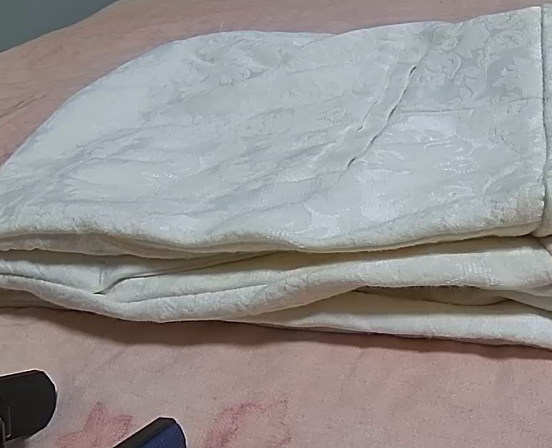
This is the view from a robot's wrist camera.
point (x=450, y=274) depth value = 15.1 centimeters
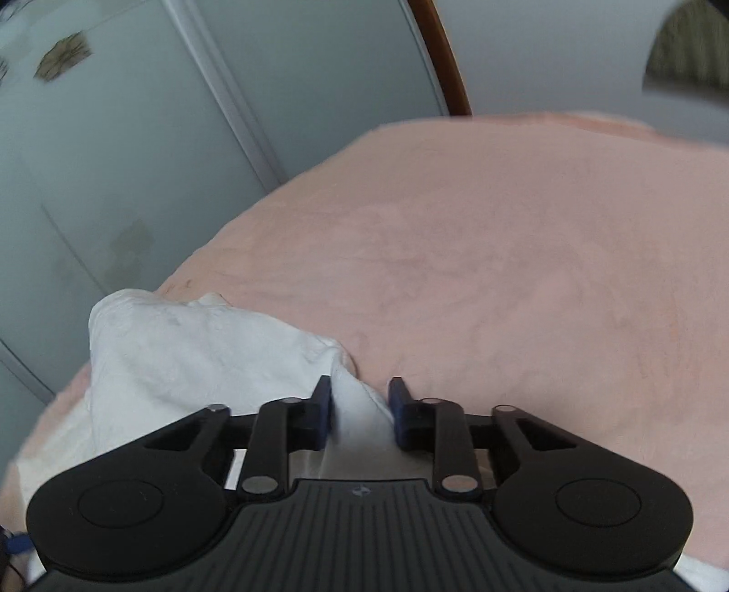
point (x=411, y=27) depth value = 83.6 centimeters
